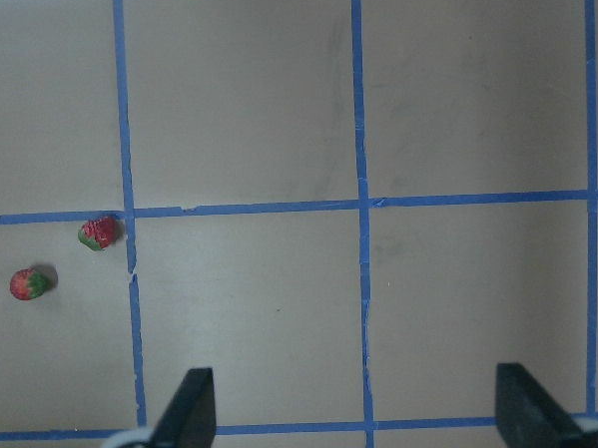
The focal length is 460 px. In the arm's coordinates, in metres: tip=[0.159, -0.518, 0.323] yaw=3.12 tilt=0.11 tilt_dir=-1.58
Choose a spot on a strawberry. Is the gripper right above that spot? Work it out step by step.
Strawberry: at (28, 283)
Going straight down, the gripper lands at: (332, 265)
Error right in the picture ~ -0.305 m
Error up in the picture ~ -0.009 m
Picture right, in the arm's axes = (cos(yaw), sin(yaw)) = (cos(3.12), sin(3.12)) = (-1.000, 0.022)
Picture up, in the arm's axes = (-sin(yaw), cos(yaw)) = (-0.022, -1.000)
Move = error right * picture right + error up * picture up = -0.305 * (-1.000, 0.022) + (-0.009) * (-0.022, -1.000) = (0.305, 0.002) m
Target = tip + move = (0.159, -0.518) + (0.305, 0.002) = (0.464, -0.516) m
Distance to move = sqrt(0.305**2 + 0.002**2) = 0.305 m
Lined up (within 0.02 m)? 0.305 >= 0.02, so no
